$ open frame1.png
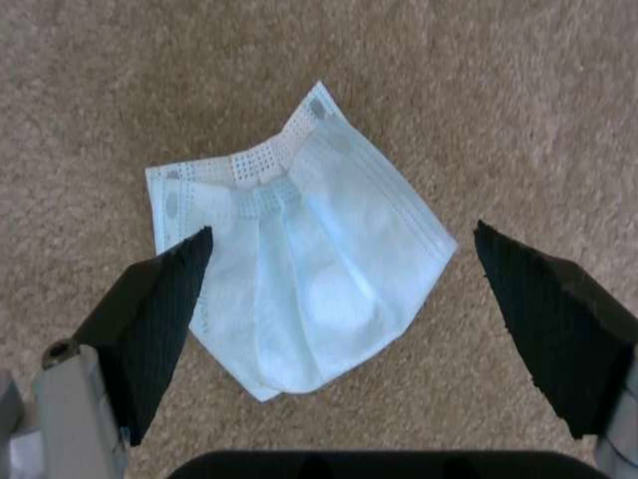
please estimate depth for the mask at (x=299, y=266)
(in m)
0.139
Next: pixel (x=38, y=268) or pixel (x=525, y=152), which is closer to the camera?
pixel (x=38, y=268)
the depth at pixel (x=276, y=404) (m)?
0.146
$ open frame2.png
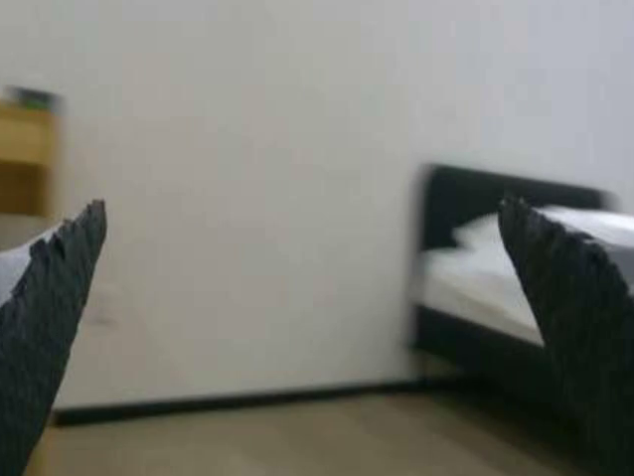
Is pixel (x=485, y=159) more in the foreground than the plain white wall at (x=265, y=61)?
No
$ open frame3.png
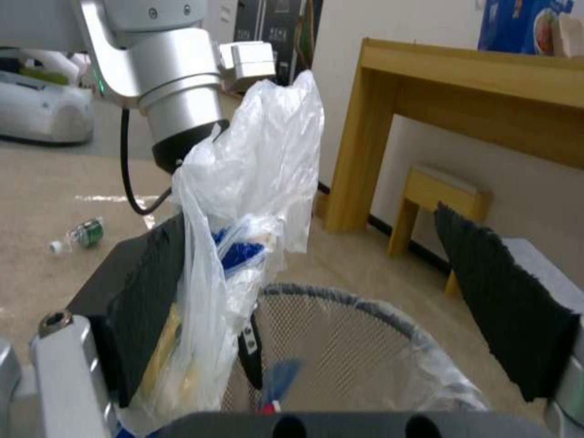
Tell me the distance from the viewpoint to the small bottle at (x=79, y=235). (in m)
0.966
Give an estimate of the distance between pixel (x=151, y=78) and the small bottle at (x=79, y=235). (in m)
0.955
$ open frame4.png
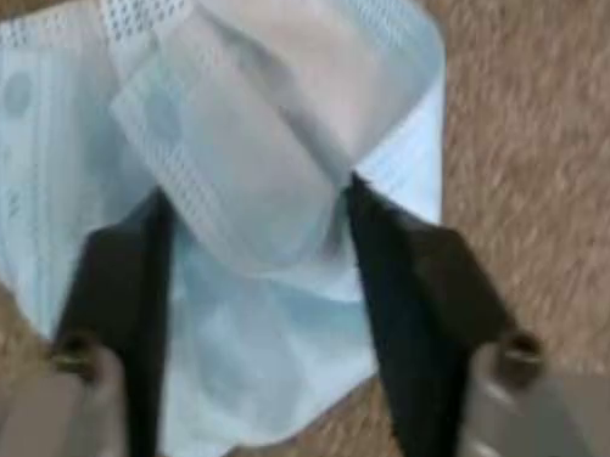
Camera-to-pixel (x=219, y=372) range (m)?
0.131
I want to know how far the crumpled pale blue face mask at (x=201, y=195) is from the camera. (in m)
0.124
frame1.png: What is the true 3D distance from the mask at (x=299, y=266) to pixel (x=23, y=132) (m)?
0.113
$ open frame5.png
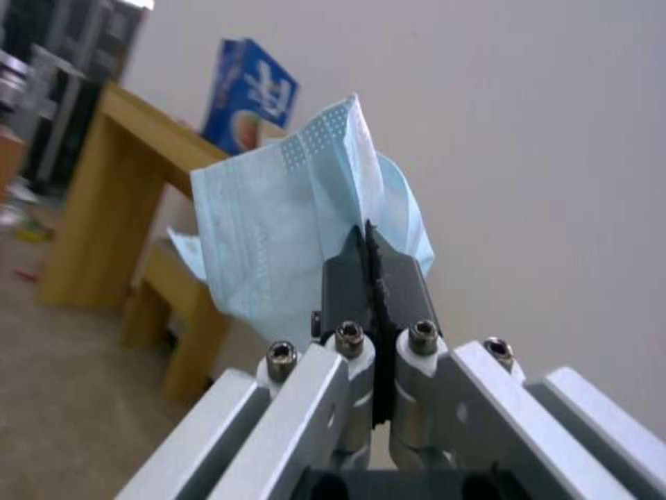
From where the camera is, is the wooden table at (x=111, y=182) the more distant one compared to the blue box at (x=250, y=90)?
Yes
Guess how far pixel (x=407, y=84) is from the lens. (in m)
1.194
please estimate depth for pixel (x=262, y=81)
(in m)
1.131
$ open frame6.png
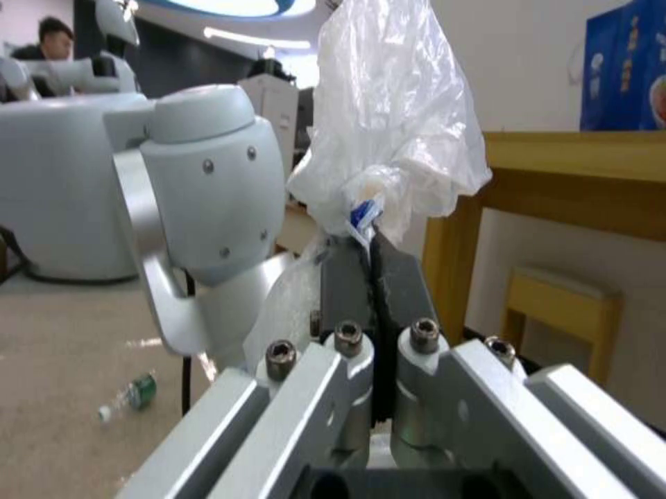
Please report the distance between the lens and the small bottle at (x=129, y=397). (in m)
0.958
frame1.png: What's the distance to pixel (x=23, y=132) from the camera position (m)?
0.123
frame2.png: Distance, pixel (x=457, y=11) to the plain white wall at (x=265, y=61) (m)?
1.027
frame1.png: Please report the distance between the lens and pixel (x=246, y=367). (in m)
0.140
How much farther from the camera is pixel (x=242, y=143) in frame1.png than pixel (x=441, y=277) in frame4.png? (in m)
0.038
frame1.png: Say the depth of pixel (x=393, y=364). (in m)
0.157
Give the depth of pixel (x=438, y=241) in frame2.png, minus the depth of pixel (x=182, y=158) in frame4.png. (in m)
2.221
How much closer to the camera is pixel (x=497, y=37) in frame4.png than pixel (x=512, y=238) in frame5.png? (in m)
0.872
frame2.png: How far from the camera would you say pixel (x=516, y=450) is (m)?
1.908
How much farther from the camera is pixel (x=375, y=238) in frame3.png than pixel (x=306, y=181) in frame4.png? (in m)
1.603
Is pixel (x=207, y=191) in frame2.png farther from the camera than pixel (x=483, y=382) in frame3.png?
Yes
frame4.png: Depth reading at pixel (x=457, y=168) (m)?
0.151
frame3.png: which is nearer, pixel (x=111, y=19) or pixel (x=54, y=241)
pixel (x=111, y=19)
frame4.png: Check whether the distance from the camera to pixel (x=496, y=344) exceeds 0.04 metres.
Yes
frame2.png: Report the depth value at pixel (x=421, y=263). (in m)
2.330
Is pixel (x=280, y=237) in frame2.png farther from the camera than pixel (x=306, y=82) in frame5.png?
Yes
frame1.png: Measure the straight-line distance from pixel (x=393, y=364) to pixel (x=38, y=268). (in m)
0.154
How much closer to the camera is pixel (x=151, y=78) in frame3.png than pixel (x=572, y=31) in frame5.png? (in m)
0.748
